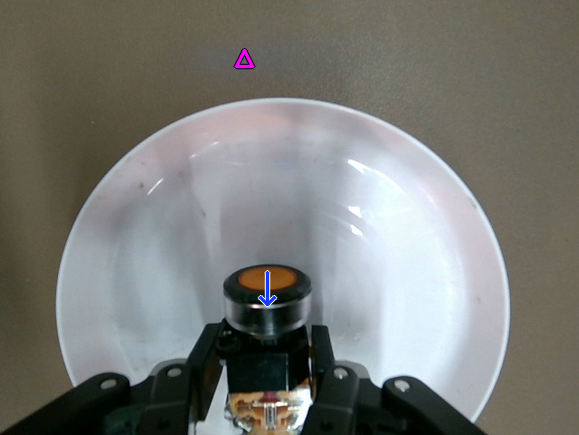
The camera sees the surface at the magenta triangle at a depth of 14 centimetres.
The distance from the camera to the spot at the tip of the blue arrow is 13 centimetres.
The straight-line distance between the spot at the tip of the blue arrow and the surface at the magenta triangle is 10 centimetres.
